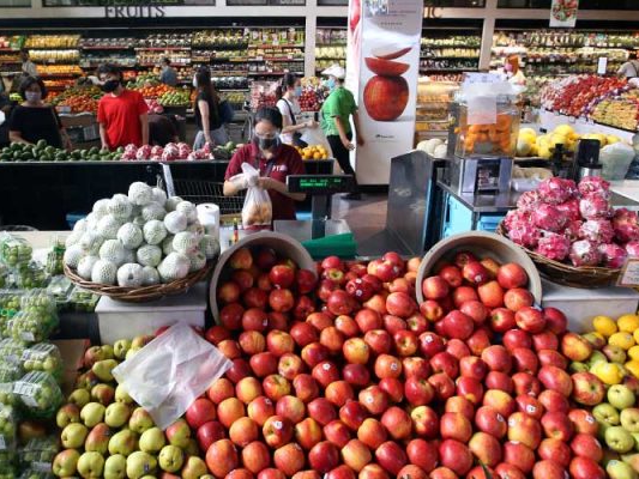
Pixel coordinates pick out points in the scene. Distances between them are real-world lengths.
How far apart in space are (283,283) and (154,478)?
838mm

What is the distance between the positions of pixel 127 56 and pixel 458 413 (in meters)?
12.8

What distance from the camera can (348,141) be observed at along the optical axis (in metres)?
6.94

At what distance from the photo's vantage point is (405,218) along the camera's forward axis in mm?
5735

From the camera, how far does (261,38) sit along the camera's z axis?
12558 mm

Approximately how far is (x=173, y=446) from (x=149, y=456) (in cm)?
7

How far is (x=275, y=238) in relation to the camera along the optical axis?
226 centimetres

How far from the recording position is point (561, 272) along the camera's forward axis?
2.27 meters

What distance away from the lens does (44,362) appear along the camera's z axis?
1.90m

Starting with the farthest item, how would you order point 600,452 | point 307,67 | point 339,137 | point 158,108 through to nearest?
point 307,67 > point 158,108 > point 339,137 > point 600,452

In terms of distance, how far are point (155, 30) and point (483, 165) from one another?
1101 cm

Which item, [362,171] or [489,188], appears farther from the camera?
[362,171]

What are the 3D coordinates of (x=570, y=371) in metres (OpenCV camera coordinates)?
(0.90, 0.47, 2.05)

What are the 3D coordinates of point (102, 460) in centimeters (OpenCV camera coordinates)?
(-66, 67, 168)

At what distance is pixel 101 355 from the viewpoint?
80.4 inches

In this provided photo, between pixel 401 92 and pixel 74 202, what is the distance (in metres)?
4.25

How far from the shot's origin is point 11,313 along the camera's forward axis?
7.04 ft

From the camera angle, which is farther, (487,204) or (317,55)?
(317,55)

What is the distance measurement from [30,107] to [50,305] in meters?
4.55

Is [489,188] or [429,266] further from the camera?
[489,188]

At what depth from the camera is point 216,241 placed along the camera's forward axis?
226 cm

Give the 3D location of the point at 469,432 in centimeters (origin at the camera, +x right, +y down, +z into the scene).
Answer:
(45, 59, 172)

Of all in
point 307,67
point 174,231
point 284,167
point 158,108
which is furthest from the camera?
point 307,67
